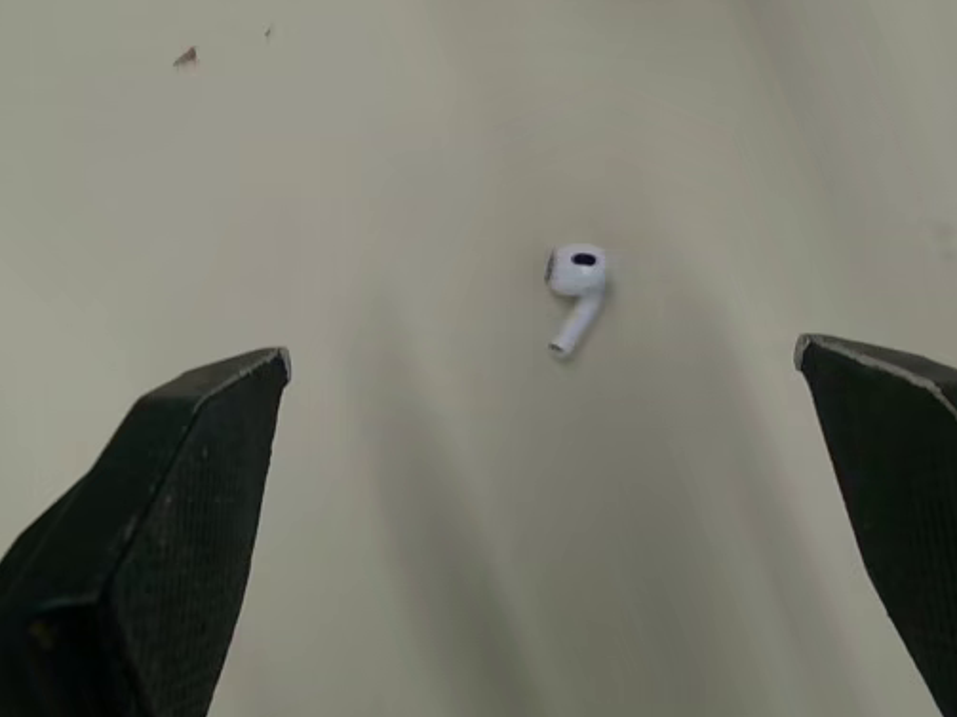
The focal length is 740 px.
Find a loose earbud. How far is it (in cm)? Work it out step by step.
Pixel: (575, 290)
Edge pixels: (576, 244), (576, 348)
Span in pixels = 348 - 244 = 104 px
Actual span: about 2.6 cm
Depth = focal length * actual span / span in pixels = 740 * 2.6 / 104 = 18.5 cm
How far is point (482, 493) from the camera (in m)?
0.18
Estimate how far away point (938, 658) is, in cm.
7.2
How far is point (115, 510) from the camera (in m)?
0.06
